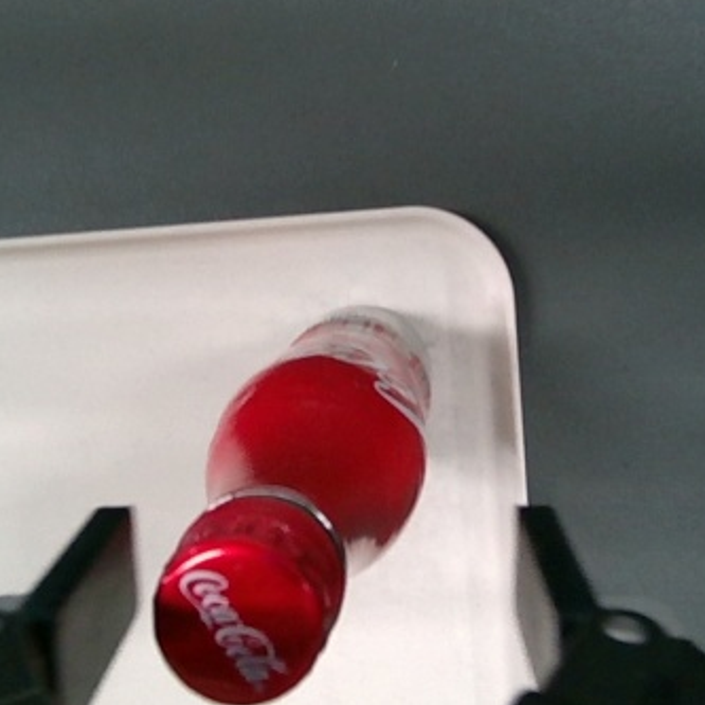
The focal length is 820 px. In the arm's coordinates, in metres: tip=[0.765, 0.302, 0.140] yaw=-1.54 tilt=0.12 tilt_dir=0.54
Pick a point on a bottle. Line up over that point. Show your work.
Bottle: at (316, 466)
Going straight down, the gripper lands at: (314, 537)
Gap right in the picture ~ -0.001 m
Gap up in the picture ~ 0.009 m
Picture right, in the arm's axes = (cos(yaw), sin(yaw)) = (cos(-1.54), sin(-1.54)) = (0.031, -1.000)
Picture up, in the arm's axes = (-sin(yaw), cos(yaw)) = (1.000, 0.031)
Move = gap right * picture right + gap up * picture up = -0.001 * (0.031, -1.000) + 0.009 * (1.000, 0.031) = (0.009, 0.001) m
New position = tip + move = (0.765, 0.302) + (0.009, 0.001) = (0.774, 0.303) m
Length of the move = sqrt(0.009**2 + 0.001**2) = 0.009 m
Lined up to begin with (within 0.02 m)? 0.009 < 0.02, so yes
